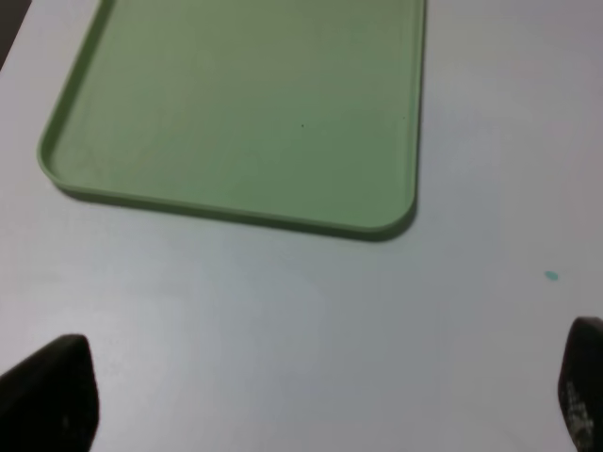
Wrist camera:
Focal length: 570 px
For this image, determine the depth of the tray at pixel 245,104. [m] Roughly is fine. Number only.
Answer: 0.45
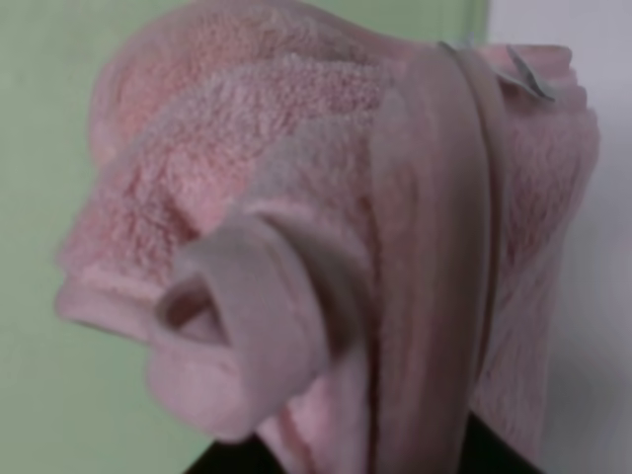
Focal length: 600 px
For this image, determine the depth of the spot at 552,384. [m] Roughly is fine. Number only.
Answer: 0.27
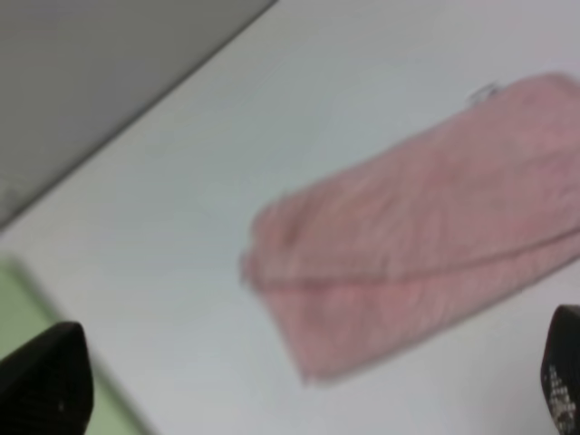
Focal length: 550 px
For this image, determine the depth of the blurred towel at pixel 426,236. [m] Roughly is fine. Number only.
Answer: 0.46
